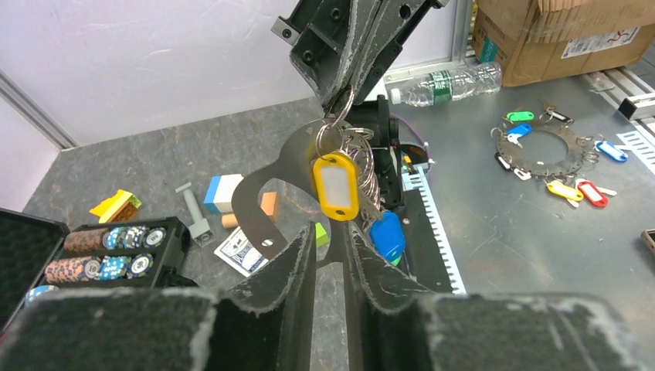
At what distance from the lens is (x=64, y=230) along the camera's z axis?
0.568 meters

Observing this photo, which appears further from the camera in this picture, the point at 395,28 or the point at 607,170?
the point at 607,170

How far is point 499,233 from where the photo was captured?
19.43 inches

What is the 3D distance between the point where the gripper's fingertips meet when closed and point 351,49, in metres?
0.087

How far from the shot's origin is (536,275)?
445 mm

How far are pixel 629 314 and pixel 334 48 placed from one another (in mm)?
472

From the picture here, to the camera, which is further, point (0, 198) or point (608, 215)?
point (0, 198)

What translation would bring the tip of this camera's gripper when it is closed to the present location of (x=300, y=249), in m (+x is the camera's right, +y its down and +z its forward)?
(-0.008, 0.001, -0.042)

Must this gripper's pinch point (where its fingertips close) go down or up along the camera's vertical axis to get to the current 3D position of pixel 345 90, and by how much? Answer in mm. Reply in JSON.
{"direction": "up", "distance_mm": 64}

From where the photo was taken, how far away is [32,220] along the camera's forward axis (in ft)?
1.819

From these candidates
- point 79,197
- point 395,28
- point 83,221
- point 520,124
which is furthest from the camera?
point 79,197

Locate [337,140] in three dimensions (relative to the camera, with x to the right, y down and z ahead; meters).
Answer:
(0.002, -0.022, 0.156)

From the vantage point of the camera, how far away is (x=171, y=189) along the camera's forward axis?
0.672 meters

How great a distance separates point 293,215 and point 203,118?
450 mm

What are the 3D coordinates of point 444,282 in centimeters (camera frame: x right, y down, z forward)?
(15.4, 13.2, 45.9)

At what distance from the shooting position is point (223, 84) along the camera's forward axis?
792 mm

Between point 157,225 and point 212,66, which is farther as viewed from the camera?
point 212,66

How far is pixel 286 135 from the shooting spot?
719 mm

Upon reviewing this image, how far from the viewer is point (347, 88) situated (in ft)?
0.520

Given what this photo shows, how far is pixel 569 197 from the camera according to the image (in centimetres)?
50.3

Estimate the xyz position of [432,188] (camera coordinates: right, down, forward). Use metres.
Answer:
(0.168, 0.004, 0.565)

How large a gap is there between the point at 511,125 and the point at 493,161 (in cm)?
9.9

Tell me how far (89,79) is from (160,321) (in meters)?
0.931

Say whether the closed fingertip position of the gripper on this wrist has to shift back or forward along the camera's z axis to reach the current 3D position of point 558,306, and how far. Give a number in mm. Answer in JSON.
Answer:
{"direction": "back", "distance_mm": 117}

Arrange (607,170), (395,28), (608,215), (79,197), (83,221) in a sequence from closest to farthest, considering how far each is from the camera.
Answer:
(395,28)
(608,215)
(607,170)
(83,221)
(79,197)

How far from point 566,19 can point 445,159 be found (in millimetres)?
302

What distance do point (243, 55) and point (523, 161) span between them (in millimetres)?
607
